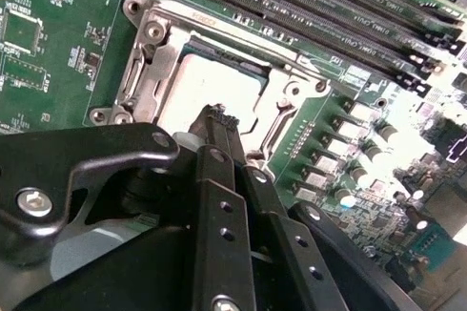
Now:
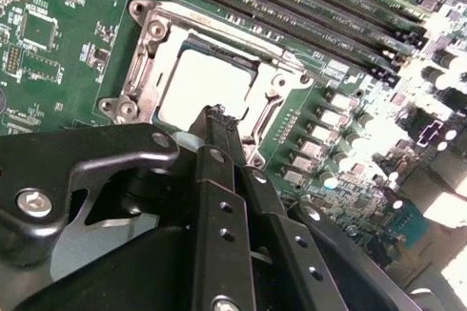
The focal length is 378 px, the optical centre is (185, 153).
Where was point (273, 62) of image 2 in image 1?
[285, 68]
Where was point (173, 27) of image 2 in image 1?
[173, 28]
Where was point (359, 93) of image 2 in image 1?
[381, 102]
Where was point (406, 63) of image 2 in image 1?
[437, 69]
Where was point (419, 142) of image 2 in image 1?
[449, 158]
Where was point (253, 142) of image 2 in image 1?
[261, 157]
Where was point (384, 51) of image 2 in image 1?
[411, 56]
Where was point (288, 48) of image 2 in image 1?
[303, 52]
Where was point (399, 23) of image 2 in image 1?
[429, 24]
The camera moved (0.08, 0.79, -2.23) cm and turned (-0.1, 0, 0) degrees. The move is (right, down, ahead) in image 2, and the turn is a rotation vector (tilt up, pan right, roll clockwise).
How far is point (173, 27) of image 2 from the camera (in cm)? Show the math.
Match in image 1: (173, 28)
Lens distortion: small
With the camera's turn undone = (173, 28) rotated by (0.1, 0, 0) degrees = (173, 27)
Disparity in x = 173 - 173 = 0 px, too small to triangulate
Depth by eye ~ 18.5 cm
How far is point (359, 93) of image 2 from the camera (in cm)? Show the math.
Match in image 1: (381, 102)
Lens distortion: small
With the camera's turn undone = (381, 102) rotated by (0.1, 0, 0) degrees = (381, 101)
Disparity in x = 381 - 359 = 22 px
Pixels from centre = 381 - 185 = 196 px
Depth = (focal length * move right - pixels from centre * move ahead) / disparity = (378 * 0.08 - 196 * (-2.23)) / 22 = (30.24 - (-437.08)) / 22 = 467.32 / 22 = 21.2 cm
